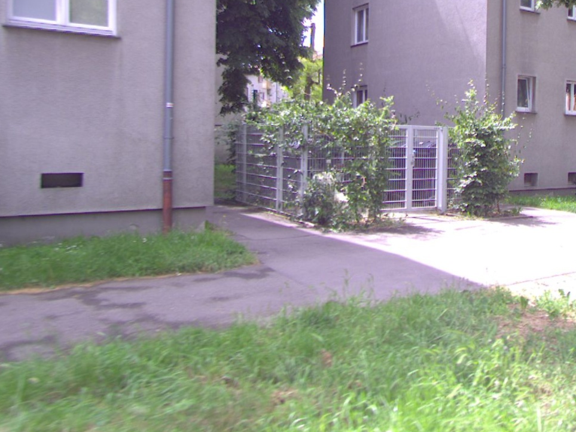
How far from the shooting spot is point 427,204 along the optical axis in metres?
13.3

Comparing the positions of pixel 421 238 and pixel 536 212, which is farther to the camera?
pixel 536 212

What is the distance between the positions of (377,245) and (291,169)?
3.36 metres

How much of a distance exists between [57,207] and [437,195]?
22.4ft

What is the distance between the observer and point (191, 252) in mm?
6691

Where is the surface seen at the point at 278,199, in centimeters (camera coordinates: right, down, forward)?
(-15, -30, 1134)

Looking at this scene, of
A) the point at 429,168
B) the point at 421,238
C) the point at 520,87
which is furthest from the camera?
the point at 520,87

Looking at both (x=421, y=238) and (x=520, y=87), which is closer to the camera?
(x=421, y=238)

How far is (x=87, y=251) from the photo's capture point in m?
6.58

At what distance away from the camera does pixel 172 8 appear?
7.91 meters

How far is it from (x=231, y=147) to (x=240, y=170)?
0.65 meters

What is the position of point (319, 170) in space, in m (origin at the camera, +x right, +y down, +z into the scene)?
(0.55, -0.76, 10.32)

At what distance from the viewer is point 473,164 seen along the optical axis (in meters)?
11.1

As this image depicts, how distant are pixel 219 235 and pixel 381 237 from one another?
7.89ft

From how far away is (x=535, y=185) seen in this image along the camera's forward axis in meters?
16.0

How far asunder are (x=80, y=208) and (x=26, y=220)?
58 centimetres

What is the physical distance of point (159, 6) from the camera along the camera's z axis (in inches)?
313

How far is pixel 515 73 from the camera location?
15201mm

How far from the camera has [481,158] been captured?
10.8 meters

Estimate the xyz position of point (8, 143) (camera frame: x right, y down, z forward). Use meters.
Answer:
(-3.16, -0.83, 7.47)

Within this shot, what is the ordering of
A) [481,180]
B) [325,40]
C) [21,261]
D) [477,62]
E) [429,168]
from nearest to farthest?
[21,261]
[481,180]
[429,168]
[477,62]
[325,40]

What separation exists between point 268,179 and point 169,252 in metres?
5.27

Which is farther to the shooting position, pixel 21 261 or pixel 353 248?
pixel 353 248
